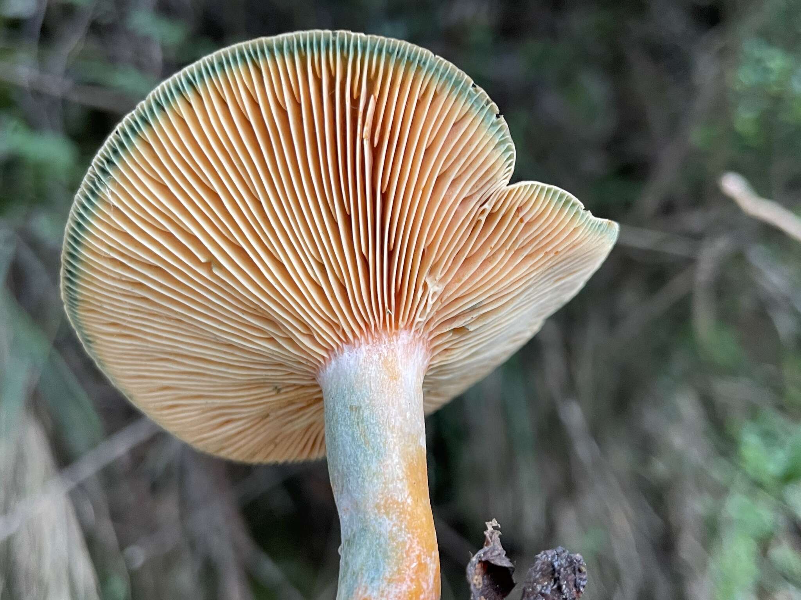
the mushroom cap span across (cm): 8
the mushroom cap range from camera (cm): 11
